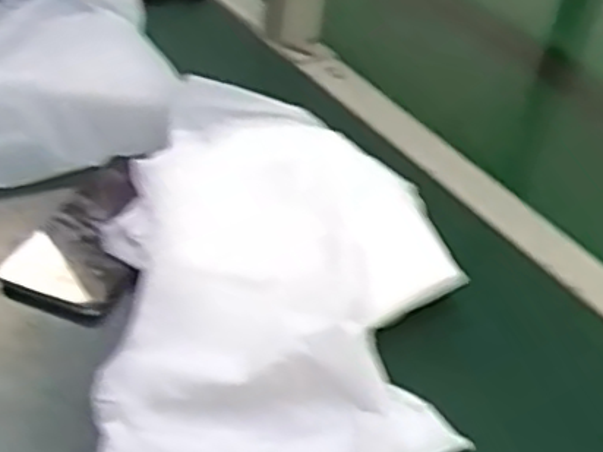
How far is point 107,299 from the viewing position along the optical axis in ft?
1.933

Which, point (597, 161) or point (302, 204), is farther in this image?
point (597, 161)

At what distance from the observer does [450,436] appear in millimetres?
505

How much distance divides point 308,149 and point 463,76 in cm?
97.1

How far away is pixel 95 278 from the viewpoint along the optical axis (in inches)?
23.78

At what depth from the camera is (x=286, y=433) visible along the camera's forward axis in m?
0.522

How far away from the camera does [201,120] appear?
707mm

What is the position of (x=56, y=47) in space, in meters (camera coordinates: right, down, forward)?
(-0.217, -0.158, 0.818)

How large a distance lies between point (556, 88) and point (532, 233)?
482 millimetres

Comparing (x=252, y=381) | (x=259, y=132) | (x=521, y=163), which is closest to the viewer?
(x=252, y=381)

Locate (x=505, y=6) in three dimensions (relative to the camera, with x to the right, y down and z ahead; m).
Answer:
(0.315, -0.339, 1.432)

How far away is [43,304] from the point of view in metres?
0.583

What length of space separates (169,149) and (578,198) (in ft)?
2.384

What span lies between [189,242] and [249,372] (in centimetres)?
11.4

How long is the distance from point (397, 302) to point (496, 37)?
39.68 inches

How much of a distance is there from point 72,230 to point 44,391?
0.139 m

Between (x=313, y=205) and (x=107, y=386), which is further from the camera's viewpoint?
(x=313, y=205)

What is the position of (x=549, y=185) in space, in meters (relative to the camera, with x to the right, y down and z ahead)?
(0.346, -0.057, 1.281)

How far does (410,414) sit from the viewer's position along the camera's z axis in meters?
0.515

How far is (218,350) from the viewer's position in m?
0.542

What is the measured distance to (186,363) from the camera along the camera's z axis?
539 mm

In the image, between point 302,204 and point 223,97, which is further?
point 223,97

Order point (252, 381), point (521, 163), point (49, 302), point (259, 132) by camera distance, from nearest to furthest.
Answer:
point (252, 381) < point (49, 302) < point (259, 132) < point (521, 163)
